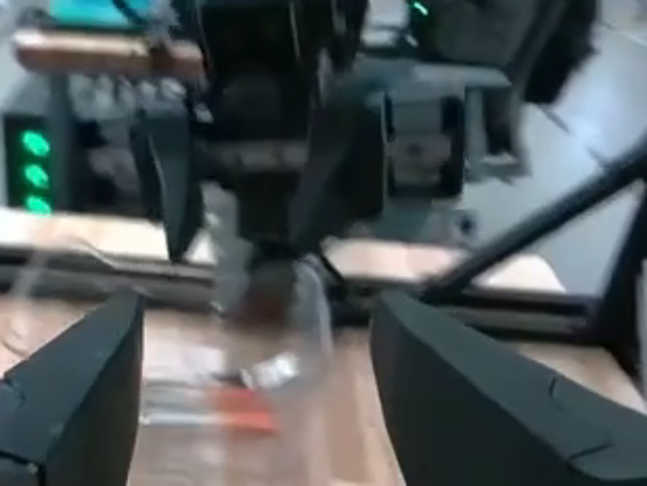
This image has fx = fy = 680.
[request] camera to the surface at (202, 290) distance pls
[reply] Approx. 74.1 cm
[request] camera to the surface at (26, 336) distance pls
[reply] Approx. 64.1 cm
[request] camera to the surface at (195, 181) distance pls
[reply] Approx. 30.2 cm
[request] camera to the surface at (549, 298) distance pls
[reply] Approx. 82.4 cm
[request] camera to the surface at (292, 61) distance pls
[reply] Approx. 32.1 cm
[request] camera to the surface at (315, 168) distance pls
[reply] Approx. 28.2 cm
